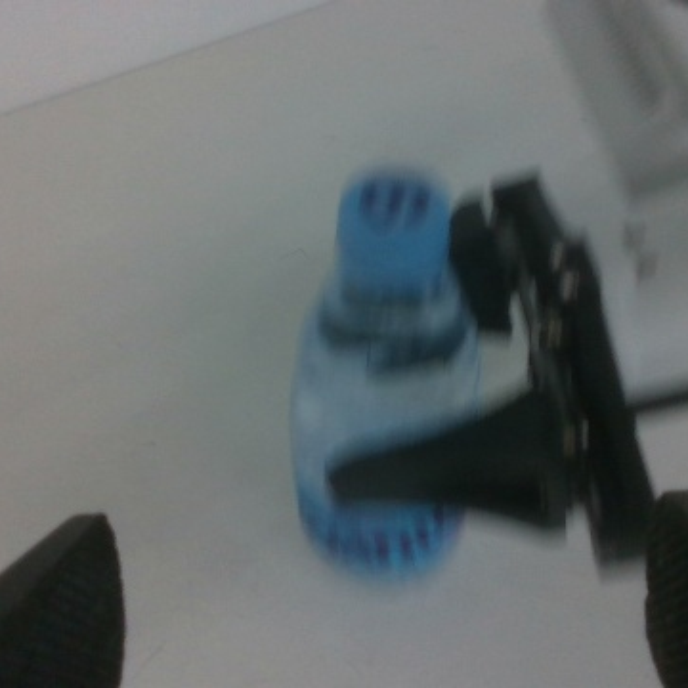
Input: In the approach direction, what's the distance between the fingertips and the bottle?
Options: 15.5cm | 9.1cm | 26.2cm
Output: 15.5cm
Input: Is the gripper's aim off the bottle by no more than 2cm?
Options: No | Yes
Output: No
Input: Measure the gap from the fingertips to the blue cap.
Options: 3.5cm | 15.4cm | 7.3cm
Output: 15.4cm
